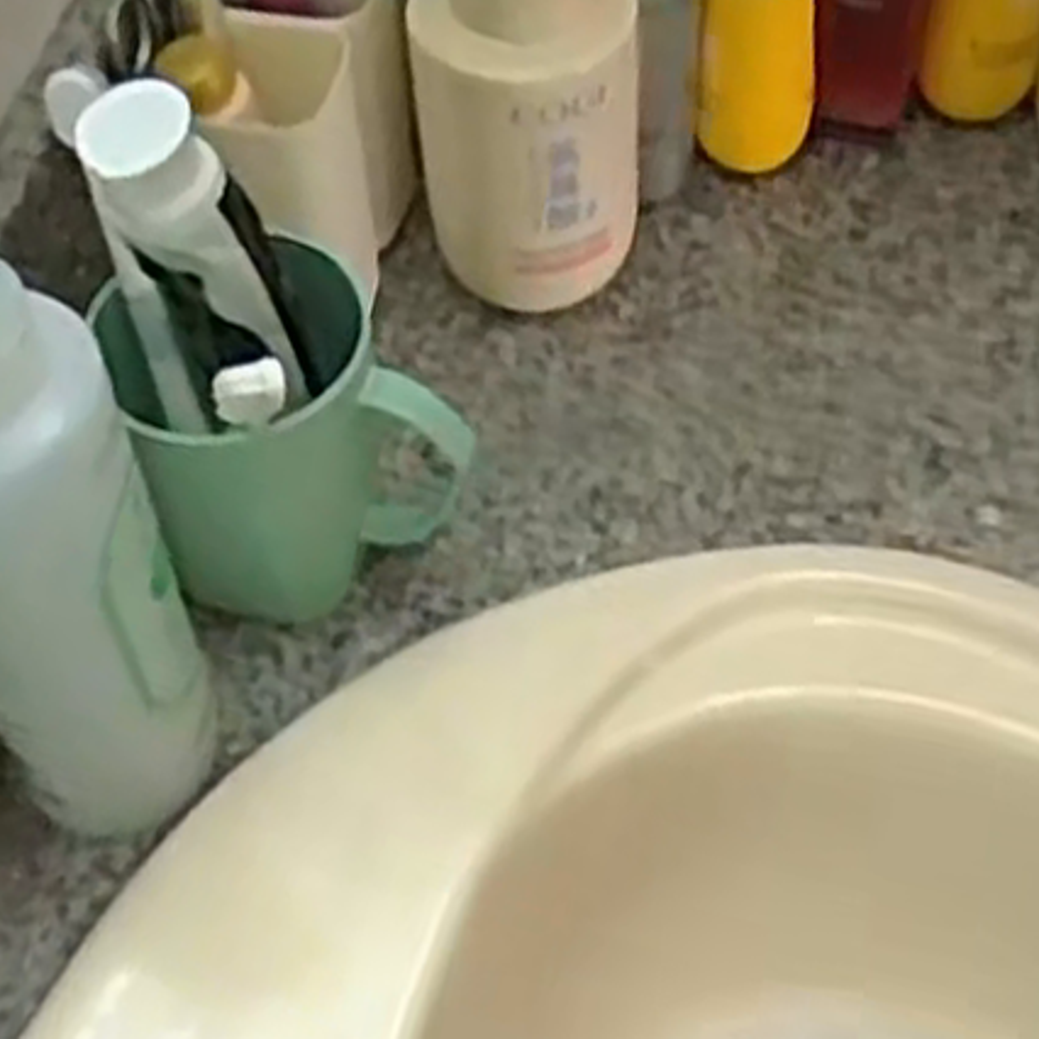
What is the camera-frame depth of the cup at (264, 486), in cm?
57.6
